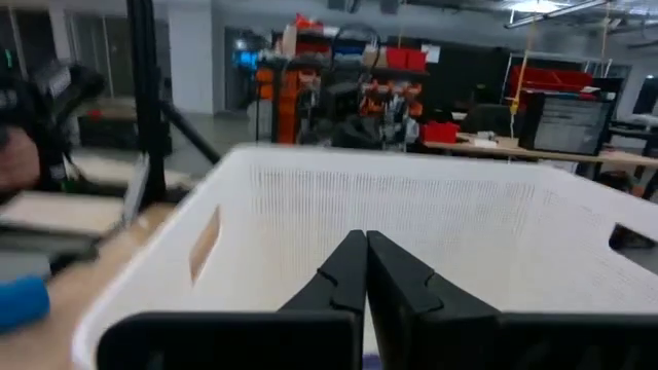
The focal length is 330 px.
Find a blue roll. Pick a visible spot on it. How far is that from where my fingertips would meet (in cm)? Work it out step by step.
Where the fingertips would meet: pixel (363, 242), depth ~ 10.9 cm
Blue roll: pixel (24, 292), depth ~ 36.9 cm
Ahead = object depth - fingertip depth = 36.9 - 10.9 = 26.0 cm
Right of the fingertips ~ -35.4 cm
Down from the fingertips ~ 10.0 cm
Straight-line distance = sqrt(ahead**2 + right**2 + down**2) = sqrt(26.0**2 + (-35.4)**2 + 10.0**2) = 45.0 cm
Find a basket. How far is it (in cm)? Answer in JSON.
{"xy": [506, 224], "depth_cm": 39.5}
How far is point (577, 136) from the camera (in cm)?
211.4
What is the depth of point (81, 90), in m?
0.75
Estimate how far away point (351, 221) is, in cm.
38.2
